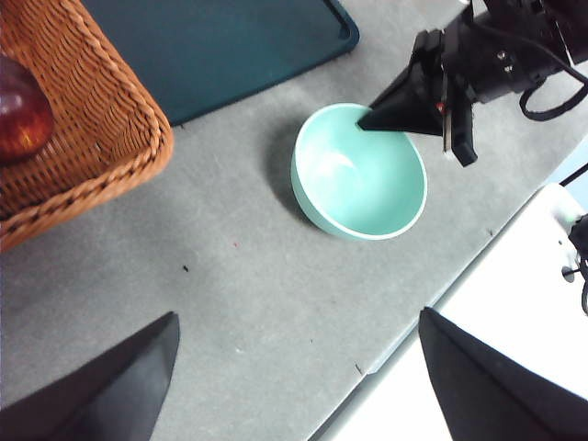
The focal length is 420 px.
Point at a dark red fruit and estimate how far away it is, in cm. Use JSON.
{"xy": [18, 114], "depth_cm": 24.3}
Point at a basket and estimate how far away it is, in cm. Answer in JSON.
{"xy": [111, 138], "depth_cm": 29.8}
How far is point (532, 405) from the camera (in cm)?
7.3
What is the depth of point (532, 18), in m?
0.273
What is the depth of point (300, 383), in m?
0.317
